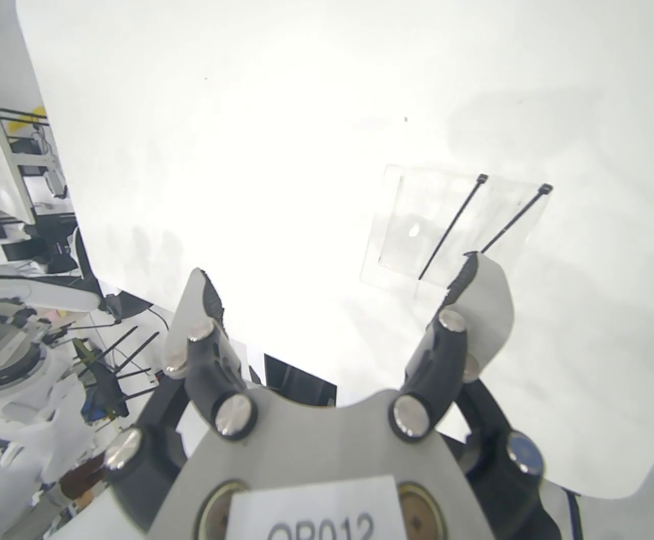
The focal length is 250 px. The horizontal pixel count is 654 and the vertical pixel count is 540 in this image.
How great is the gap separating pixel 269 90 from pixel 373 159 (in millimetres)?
134

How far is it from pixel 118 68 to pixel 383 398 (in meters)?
0.540

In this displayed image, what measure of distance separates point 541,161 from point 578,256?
0.069 meters

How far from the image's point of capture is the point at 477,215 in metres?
0.178

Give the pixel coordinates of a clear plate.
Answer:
(403, 220)

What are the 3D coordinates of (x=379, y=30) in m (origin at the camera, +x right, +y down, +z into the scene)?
(0.037, -0.174, 0.175)

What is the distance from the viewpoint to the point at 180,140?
316 millimetres

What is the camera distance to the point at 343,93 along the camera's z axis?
0.657 ft

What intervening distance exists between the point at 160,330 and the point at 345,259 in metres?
2.639

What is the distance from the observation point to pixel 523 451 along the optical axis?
0.061m

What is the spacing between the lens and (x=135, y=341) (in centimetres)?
255.8

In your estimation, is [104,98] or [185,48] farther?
[104,98]

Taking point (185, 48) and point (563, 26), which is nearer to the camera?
point (563, 26)

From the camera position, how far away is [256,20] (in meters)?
0.219

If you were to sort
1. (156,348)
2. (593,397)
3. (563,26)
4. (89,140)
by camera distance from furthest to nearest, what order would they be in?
(156,348) > (89,140) > (593,397) > (563,26)

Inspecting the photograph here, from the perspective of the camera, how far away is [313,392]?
0.842 meters

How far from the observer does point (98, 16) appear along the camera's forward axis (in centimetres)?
33.3

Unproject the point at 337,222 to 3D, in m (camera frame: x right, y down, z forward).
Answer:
(0.009, -0.037, 0.235)
